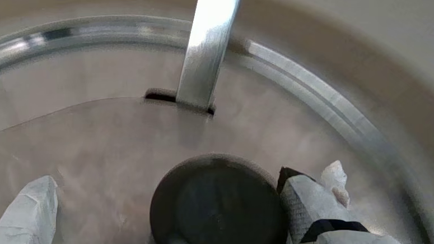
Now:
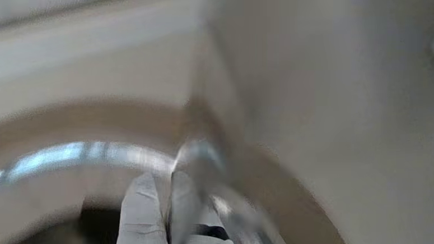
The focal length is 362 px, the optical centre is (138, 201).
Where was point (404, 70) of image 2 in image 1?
out of view
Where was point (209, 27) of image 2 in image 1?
out of view
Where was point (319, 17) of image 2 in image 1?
out of view
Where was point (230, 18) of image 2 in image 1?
out of view
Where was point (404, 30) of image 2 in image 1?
out of view
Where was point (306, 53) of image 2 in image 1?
out of view
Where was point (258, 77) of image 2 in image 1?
out of view
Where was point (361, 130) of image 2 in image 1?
out of view
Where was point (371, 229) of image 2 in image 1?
out of view
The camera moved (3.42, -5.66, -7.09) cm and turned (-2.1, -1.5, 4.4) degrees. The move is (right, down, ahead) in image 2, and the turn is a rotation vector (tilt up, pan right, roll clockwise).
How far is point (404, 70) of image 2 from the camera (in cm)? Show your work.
In image 1: out of view, so can't triangulate
Depth by eye ≈ 25.0 cm
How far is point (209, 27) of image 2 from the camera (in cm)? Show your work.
In image 1: out of view, so can't triangulate
Depth by eye ≈ 26.7 cm
